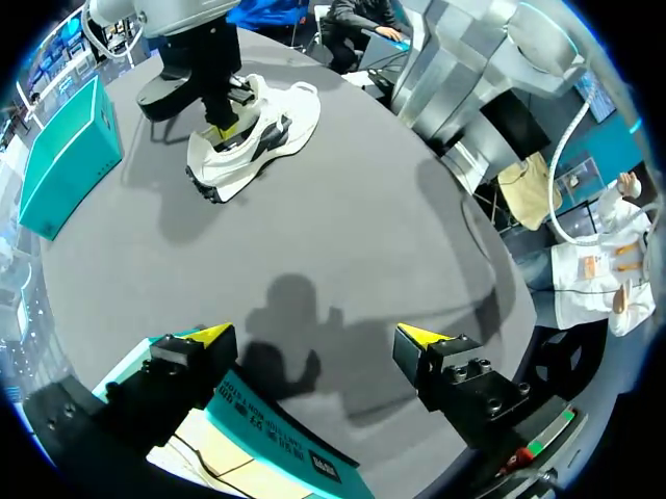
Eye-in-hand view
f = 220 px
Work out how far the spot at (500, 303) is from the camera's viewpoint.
roughly 39.5 centimeters
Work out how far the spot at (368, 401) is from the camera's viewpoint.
roughly 28.7 centimeters
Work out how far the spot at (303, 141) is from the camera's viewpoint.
roughly 37.9 centimeters
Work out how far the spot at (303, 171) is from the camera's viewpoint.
roughly 37.2 centimeters
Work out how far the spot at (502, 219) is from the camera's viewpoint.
roughly 146.3 centimeters
